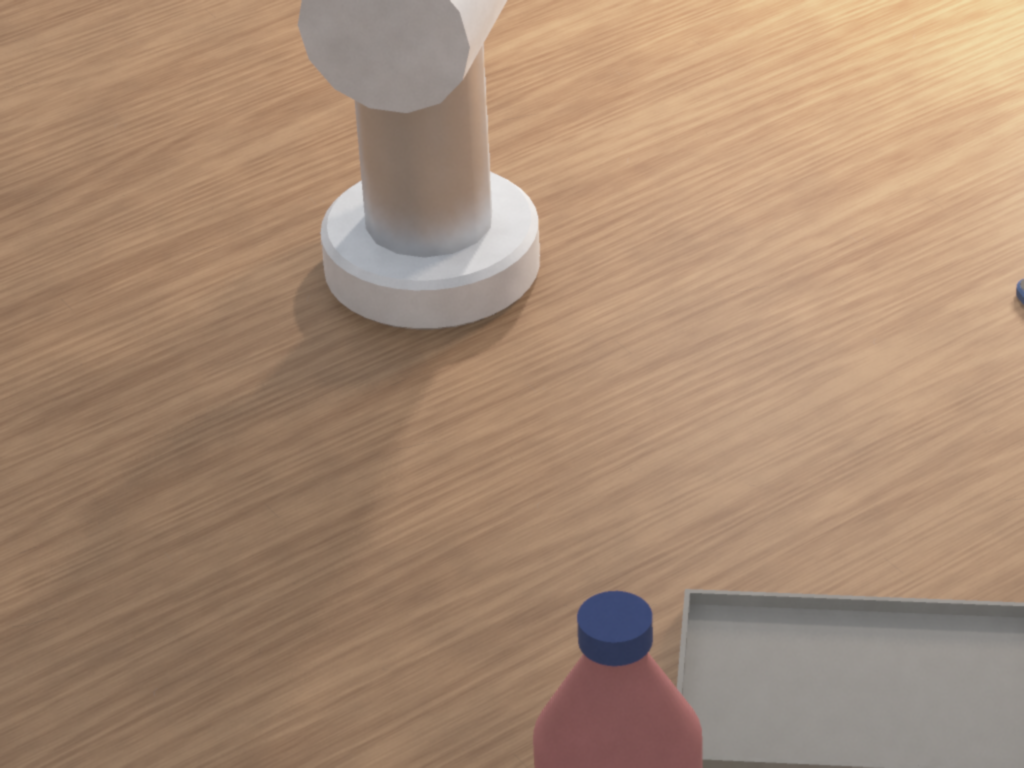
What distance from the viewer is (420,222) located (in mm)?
1643

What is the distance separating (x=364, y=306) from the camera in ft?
5.45

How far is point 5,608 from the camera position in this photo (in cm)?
148.9

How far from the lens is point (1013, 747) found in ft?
4.53

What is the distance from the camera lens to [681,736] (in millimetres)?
1167

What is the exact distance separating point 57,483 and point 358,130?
264mm

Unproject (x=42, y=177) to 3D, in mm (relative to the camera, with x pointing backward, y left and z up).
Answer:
(-1801, 293, 129)

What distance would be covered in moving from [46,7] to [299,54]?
0.19m

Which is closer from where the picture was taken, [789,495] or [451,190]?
[789,495]

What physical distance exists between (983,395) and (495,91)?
42.5cm

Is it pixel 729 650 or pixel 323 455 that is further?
pixel 323 455

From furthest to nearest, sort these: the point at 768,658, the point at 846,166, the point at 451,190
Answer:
the point at 846,166
the point at 451,190
the point at 768,658

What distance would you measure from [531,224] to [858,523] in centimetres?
29.0

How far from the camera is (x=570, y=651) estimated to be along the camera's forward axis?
4.750 feet

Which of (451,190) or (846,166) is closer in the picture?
(451,190)

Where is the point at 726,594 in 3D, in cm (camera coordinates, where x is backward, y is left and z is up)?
(-146.1, -10.9, -10.6)

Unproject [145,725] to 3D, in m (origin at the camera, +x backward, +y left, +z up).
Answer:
(-1.418, 0.180, -0.168)

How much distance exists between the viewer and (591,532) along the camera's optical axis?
1518 mm

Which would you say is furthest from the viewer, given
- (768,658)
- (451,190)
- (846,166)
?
(846,166)

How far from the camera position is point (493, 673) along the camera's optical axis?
4.716 ft

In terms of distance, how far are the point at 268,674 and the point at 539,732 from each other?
11.58 inches

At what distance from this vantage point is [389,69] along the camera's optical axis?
1.56 m

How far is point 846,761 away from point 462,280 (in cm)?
40.4
